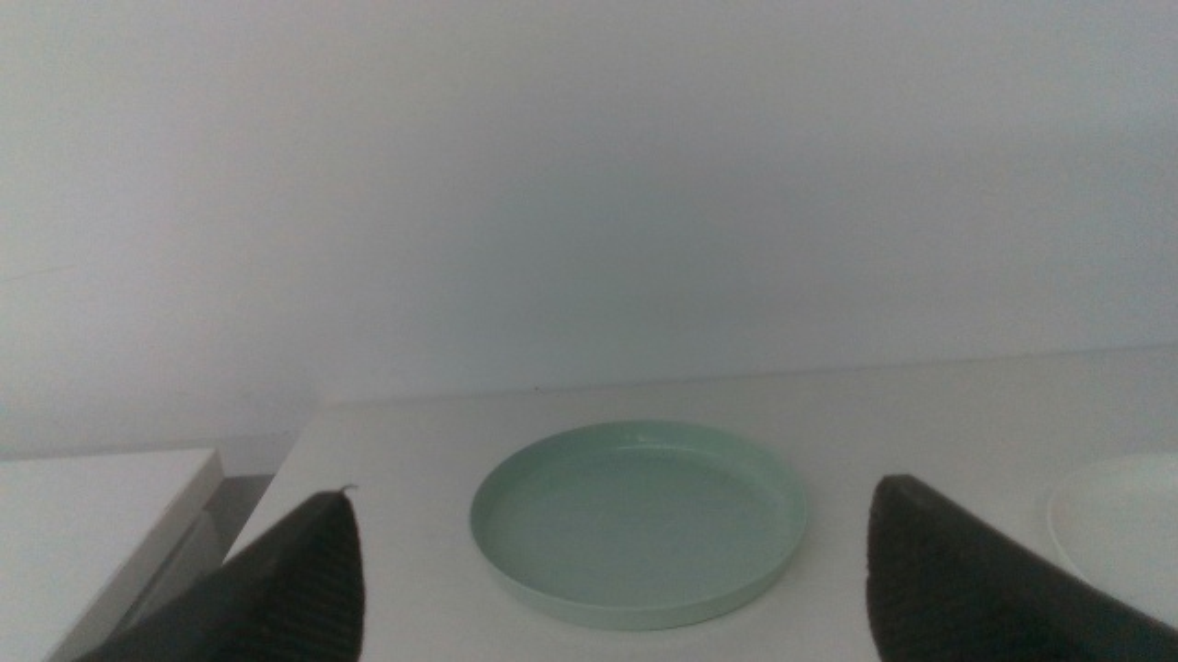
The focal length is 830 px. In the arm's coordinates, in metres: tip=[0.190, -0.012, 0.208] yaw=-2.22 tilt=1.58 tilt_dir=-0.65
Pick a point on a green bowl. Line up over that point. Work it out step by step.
Green bowl: at (639, 521)
Going straight down, the gripper lands: below the picture
Offset right in the picture: about 0.015 m
Offset up in the picture: about 0.299 m
Picture right, in the arm's axes = (cos(yaw), sin(yaw)) = (cos(-2.22), sin(-2.22)) = (-0.605, -0.797)
Picture up, in the arm's axes = (-sin(yaw), cos(yaw)) = (0.797, -0.605)
Move = offset right * picture right + offset up * picture up = 0.015 * (-0.605, -0.797) + 0.299 * (0.797, -0.605) = (0.229, -0.193) m
New position = tip + move = (0.190, -0.012) + (0.229, -0.193) = (0.419, -0.205) m
Length of the move = sqrt(0.229^2 + (-0.193)^2) = 0.299 m
Lined up before the move (within 0.02 m)? 0.299 >= 0.02, so no
